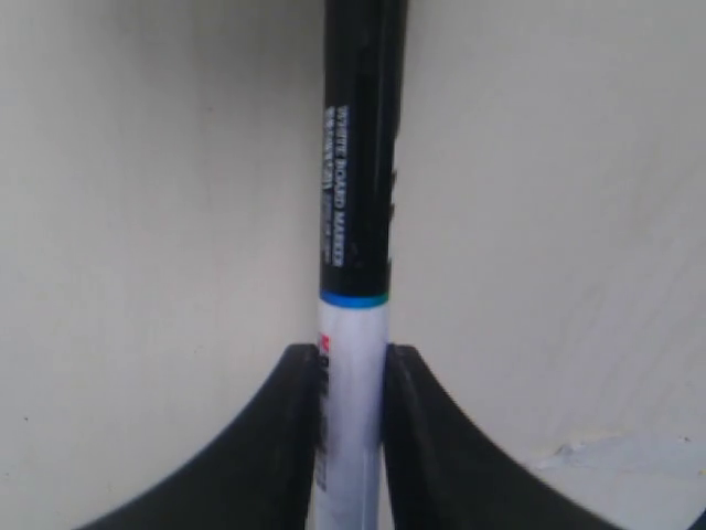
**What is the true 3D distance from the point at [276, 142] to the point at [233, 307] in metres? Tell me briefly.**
About 0.053 metres.

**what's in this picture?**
A black and white whiteboard marker with a blue ring sits between two dark gripper fingers, over a plain pale surface.

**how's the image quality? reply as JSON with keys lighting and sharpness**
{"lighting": "dim, with soft shadows", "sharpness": "slightly soft"}

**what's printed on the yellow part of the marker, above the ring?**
That part is black; it says "WHITE BOARD MARKER".

